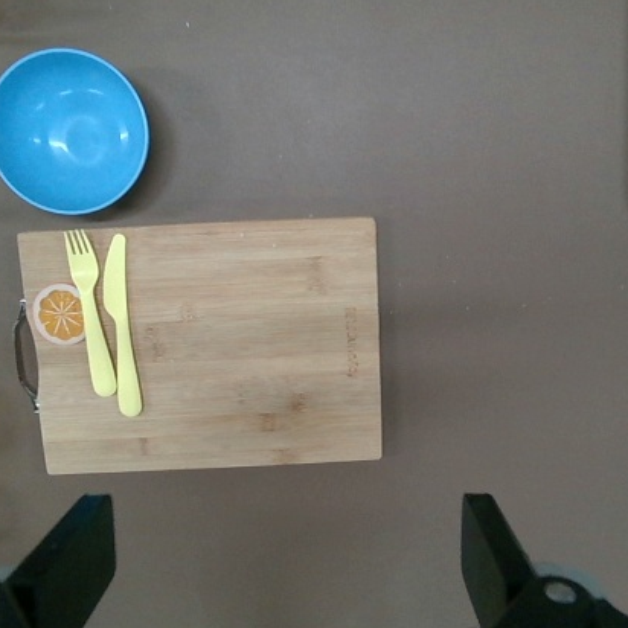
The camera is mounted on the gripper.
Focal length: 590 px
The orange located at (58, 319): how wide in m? 0.045 metres, roughly.
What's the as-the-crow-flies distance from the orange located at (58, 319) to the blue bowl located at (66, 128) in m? It comes to 0.174 metres.
